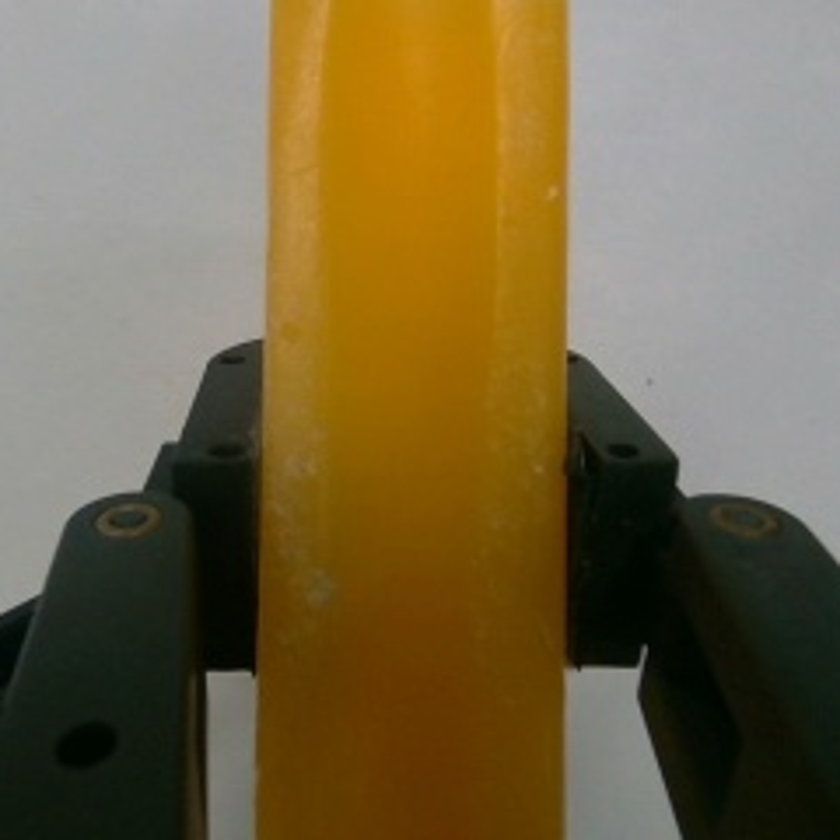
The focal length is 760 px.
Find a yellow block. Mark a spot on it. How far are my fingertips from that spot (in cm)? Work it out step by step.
Where the fingertips would meet: pixel (376, 387), depth ≈ 10.8 cm
Yellow block: pixel (411, 446), depth ≈ 7.6 cm
Forward = object depth - fingertip depth = 7.6 - 10.8 = -3.2 cm
Right of the fingertips ≈ 0.2 cm
Down from the fingertips ≈ 0.7 cm
Straight-line distance = sqrt(forward^2 + right^2 + down^2) = sqrt((-3.2)^2 + 0.2^2 + 0.7^2) = 3.3 cm
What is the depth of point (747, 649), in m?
0.059
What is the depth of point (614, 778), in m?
0.164
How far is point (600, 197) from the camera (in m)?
0.172
